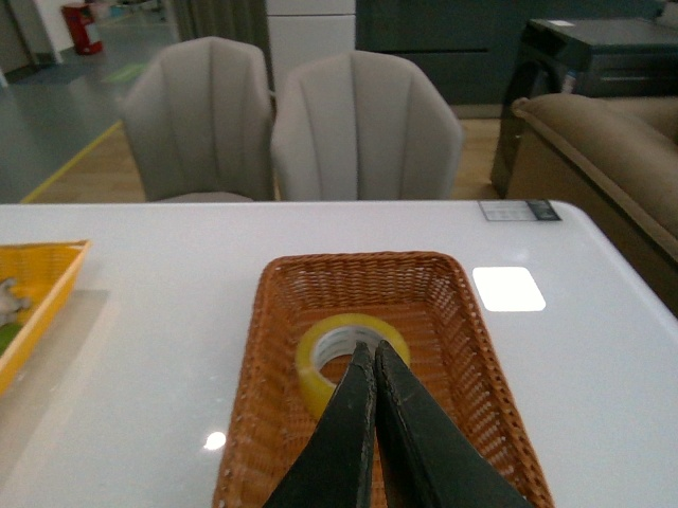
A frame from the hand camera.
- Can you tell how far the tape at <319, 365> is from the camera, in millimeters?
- About 434 millimeters.
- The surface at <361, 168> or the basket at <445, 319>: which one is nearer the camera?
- The basket at <445, 319>.
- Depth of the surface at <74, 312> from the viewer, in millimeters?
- About 559 millimeters.
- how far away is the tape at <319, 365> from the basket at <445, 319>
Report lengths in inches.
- About 6.4 inches.
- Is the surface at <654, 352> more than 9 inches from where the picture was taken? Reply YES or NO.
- YES.
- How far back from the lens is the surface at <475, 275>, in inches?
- About 24.3 inches.
